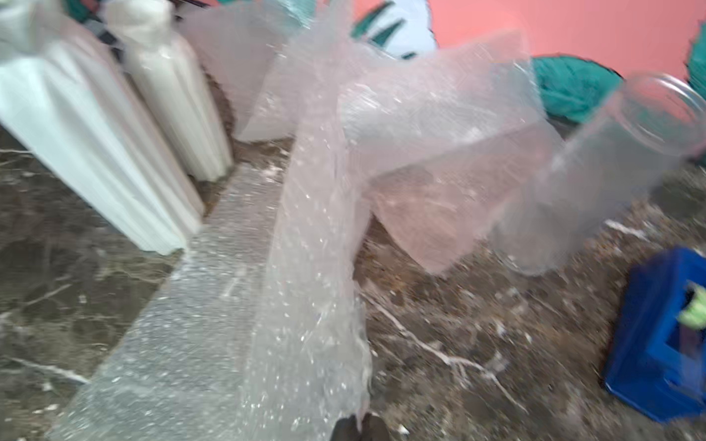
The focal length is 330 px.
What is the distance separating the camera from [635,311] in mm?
348

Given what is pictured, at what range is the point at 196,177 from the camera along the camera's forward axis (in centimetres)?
40.0

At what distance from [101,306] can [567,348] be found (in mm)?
495

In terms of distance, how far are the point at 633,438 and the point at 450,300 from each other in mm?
208

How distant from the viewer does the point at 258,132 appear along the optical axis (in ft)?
1.40

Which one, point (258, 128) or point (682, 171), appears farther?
point (682, 171)

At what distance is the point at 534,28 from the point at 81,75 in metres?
0.50

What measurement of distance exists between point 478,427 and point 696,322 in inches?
8.90

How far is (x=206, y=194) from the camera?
15.88 inches

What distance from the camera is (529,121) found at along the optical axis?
46.6 centimetres

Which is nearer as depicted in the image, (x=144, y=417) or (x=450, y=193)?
(x=144, y=417)

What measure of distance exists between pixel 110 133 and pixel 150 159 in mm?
40

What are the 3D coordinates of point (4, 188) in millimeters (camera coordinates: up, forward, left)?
(36, 402, 415)

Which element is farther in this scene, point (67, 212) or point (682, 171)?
point (682, 171)

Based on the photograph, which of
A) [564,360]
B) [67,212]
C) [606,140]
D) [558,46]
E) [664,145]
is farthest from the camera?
[558,46]

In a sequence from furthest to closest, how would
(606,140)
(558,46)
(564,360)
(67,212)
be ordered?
1. (558,46)
2. (67,212)
3. (564,360)
4. (606,140)

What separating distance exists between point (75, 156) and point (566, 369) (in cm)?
47.2

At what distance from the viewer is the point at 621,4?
0.40m

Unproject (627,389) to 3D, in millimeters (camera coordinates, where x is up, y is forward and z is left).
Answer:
(-153, 312, -267)

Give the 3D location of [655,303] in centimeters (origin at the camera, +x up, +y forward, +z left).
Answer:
(-7.9, 32.8, -30.5)

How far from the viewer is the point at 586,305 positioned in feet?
1.23

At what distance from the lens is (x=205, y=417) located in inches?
11.09

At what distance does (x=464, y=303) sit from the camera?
0.37 meters
